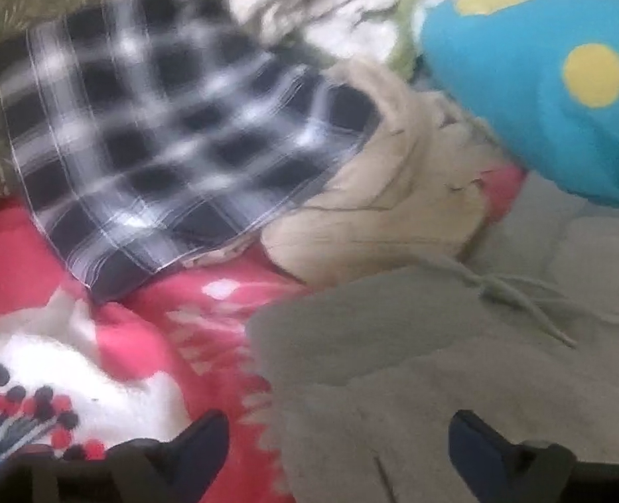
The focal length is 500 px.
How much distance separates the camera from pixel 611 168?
0.38 meters

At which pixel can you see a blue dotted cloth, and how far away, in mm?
(615, 75), 346 mm

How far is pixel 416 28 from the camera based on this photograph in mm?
542

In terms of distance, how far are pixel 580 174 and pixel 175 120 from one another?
34.9 centimetres

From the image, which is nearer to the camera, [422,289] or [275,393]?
[275,393]

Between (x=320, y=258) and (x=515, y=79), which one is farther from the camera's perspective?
(x=515, y=79)

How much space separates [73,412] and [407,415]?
0.493 feet

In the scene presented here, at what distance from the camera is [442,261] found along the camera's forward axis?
0.922 feet

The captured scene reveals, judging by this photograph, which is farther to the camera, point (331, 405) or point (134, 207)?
point (134, 207)

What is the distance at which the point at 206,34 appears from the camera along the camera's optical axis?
1.279 ft

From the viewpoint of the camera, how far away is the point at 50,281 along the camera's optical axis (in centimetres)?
26.3

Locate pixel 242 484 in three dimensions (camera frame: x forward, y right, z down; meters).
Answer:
(0.182, -0.028, 0.093)

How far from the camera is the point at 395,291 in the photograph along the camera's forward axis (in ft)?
0.84

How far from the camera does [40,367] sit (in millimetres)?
209

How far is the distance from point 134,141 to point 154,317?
0.15 metres

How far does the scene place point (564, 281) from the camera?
29.6 centimetres

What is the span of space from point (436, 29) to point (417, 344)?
0.40m

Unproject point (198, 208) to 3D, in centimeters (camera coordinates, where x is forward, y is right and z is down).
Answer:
(28.1, -6.4, -2.6)
